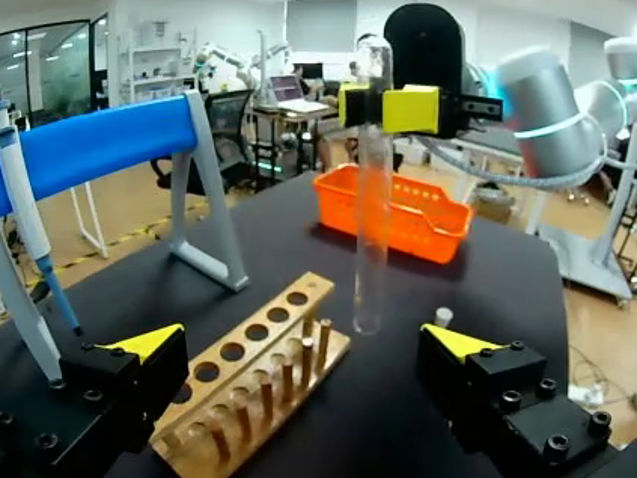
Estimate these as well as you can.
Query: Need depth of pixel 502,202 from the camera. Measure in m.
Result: Looks like 2.037 m.
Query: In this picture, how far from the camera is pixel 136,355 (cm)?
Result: The depth is 7.1 cm.
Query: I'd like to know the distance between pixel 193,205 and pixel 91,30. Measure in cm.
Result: Around 445.5 cm.
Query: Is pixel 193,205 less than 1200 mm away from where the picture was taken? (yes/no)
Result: No
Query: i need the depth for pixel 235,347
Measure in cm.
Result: The camera is 26.3 cm from pixel 235,347.
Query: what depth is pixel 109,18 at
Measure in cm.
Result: Roughly 307.7 cm from the viewpoint.
